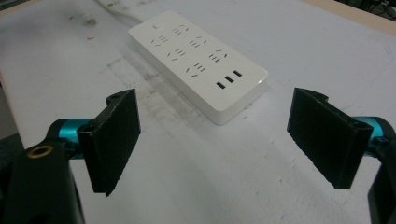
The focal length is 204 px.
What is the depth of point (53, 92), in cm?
29.2
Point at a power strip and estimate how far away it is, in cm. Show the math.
Location: (196, 58)
Edges: (174, 85), (216, 39)
Span in pixels = √((216 - 174)² + (85 - 39)²) = 62 px
Real span ≈ 9.0 cm
Depth = focal length × real span / span in pixels = 204 × 9.0 / 62 = 29.6 cm
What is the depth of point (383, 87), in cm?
25.7
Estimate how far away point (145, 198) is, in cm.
20.0
